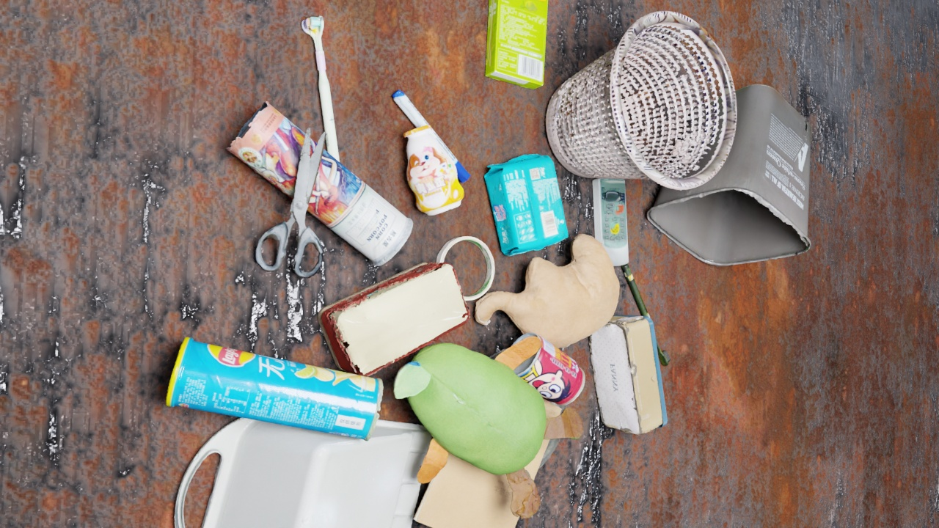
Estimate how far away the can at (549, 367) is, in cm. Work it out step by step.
Edges: (529, 356), (577, 397)
Real size across the view ≈ 8.4 cm
Apparent size = √((577 − 529)² + (397 − 356)²) = 63 px
Focal length ≈ 670 px
Depth = focal length × real size ÷ apparent size = 670 × 8.4 ÷ 63 = 89.3 cm
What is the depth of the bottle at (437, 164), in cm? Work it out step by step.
Edges: (422, 126), (441, 213)
Real size across the view ≈ 11.2 cm
Apparent size = √((441 − 422)² + (213 − 126)²) = 89 px
Depth = focal length × real size ÷ apparent size = 670 × 11.2 ÷ 89 = 84.3 cm
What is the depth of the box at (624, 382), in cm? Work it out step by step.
Edges: (617, 315), (637, 434)
Real size across the view ≈ 17.8 cm
Apparent size = √((637 − 617)² + (434 − 315)²) = 121 px
Depth = focal length × real size ÷ apparent size = 670 × 17.8 ÷ 121 = 98.6 cm
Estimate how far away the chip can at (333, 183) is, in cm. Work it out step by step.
Edges: (245, 123), (399, 250)
Real size across the view ≈ 22.7 cm
Apparent size = √((399 − 245)² + (250 − 123)²) = 200 px
Depth = focal length × real size ÷ apparent size = 670 × 22.7 ÷ 200 = 76.0 cm
